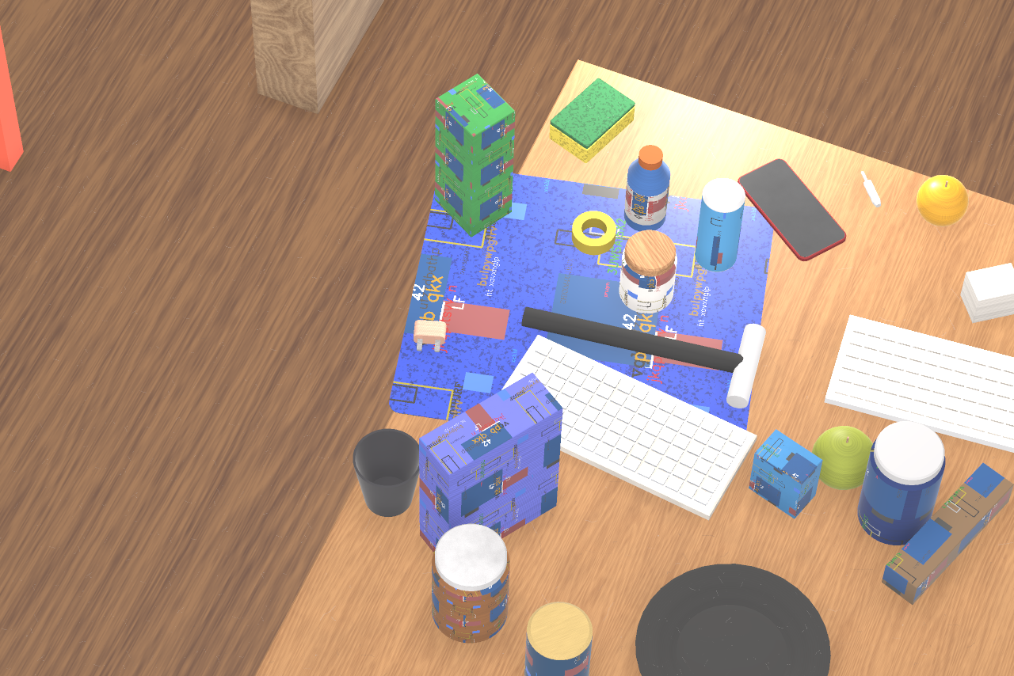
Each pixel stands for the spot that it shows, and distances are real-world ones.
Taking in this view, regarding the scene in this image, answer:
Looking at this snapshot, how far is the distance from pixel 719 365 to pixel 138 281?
55.69 inches

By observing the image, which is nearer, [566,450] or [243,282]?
[566,450]

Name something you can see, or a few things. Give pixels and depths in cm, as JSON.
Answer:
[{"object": "can", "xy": [558, 641], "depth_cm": 331.0}]

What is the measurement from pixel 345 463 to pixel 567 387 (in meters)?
1.020

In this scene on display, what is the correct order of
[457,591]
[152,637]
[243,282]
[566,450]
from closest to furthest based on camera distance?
[457,591]
[566,450]
[152,637]
[243,282]

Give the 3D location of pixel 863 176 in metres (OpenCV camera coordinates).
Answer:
(0.459, -0.208, 3.818)

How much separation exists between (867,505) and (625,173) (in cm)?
59.7

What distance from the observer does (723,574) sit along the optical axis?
347.4 centimetres

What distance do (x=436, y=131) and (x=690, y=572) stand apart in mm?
642

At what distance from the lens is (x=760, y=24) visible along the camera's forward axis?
16.685 feet

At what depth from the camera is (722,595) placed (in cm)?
346.5

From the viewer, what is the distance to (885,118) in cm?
497.6

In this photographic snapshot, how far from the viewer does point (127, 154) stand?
4.899m

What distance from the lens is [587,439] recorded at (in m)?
3.570

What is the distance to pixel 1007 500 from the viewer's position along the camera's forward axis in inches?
139.53

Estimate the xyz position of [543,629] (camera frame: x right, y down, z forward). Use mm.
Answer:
(40, 327, 3319)

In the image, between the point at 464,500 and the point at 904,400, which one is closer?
the point at 464,500

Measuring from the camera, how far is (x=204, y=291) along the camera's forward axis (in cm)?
474.7
